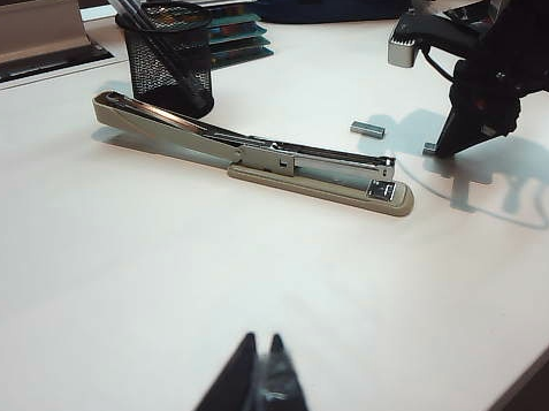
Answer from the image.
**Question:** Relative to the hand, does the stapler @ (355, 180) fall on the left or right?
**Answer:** right

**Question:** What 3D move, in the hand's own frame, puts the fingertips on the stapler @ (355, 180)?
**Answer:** Right 1.6 in, down 6.2 in, forward 11.9 in

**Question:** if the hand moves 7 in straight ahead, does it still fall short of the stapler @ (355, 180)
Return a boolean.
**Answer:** True

